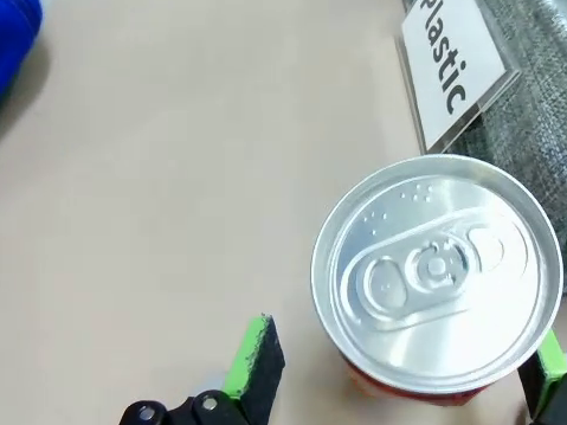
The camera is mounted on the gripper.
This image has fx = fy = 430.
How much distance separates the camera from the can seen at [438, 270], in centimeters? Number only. 8.0
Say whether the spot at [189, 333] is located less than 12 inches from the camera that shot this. Yes
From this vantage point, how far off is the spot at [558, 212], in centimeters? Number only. 14.7
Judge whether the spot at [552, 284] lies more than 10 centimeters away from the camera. No
